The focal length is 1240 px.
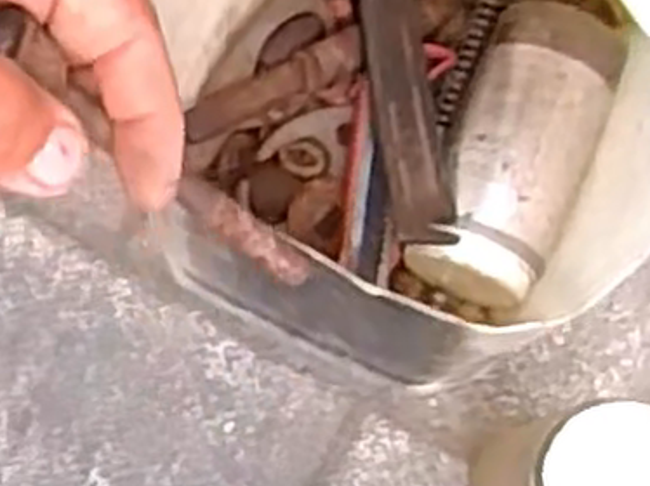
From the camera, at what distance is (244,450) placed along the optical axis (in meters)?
0.557

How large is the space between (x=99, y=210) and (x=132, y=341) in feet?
0.212

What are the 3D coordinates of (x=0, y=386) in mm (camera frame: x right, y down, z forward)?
(-147, 65, 556)

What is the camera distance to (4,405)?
0.554 metres

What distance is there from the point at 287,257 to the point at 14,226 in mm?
211

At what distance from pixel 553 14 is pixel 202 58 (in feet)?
0.500

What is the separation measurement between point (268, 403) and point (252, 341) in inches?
1.17

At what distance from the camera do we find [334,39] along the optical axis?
568 mm

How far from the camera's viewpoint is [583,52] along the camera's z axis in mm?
545

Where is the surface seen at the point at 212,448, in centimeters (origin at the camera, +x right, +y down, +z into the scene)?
(-5.1, 9.3, 55.6)

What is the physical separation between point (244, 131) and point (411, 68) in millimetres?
79

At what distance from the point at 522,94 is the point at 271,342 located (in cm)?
15.6

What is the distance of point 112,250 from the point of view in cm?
57.1

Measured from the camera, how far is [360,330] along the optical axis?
477mm

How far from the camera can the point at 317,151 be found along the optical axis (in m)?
0.566

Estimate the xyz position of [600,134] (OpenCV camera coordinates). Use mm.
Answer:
(120, -47, 551)

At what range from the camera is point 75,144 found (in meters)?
0.313

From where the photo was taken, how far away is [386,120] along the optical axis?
538 millimetres
